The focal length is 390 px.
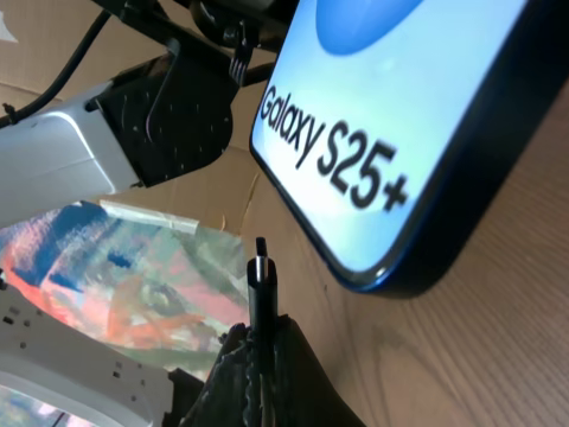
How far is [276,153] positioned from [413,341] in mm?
263

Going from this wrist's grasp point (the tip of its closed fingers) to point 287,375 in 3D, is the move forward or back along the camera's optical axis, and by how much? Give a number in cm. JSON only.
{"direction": "back", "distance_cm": 2.5}

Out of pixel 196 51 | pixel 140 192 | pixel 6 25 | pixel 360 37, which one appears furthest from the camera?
pixel 140 192

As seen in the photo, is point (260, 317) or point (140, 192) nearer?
point (260, 317)

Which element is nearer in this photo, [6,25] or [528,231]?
[528,231]

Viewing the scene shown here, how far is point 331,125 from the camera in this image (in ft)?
0.212

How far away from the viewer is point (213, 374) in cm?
6.9

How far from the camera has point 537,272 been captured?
8.82 inches

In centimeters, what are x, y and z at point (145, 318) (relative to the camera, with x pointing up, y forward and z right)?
(-29.3, 104.7, -39.0)

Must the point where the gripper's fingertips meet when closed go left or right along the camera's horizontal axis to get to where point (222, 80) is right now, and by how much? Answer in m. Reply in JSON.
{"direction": "left", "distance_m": 0.024}

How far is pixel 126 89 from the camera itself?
7.40 inches

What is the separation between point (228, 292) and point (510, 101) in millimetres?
1046

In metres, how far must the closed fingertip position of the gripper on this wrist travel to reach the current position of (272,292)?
0.016

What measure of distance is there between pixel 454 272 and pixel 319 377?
9.48 inches

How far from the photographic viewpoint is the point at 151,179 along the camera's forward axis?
21.1cm

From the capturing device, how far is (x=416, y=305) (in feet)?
1.010

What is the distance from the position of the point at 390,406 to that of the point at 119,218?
0.783 metres

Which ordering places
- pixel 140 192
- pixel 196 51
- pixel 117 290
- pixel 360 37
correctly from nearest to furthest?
pixel 360 37
pixel 196 51
pixel 140 192
pixel 117 290

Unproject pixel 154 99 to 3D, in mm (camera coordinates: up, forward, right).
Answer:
(59, 192, -67)

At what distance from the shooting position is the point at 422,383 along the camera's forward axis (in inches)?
11.14

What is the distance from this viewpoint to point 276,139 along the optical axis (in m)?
0.087

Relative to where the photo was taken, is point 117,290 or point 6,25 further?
point 117,290

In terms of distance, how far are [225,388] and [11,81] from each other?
0.891 meters

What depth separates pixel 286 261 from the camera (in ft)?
1.953

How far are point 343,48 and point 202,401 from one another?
2.50 inches

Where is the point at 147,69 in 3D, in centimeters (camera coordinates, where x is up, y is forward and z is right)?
(7.8, 20.1, -7.4)

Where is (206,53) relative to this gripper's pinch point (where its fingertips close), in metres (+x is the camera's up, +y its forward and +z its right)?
(0.114, 0.094, -0.031)
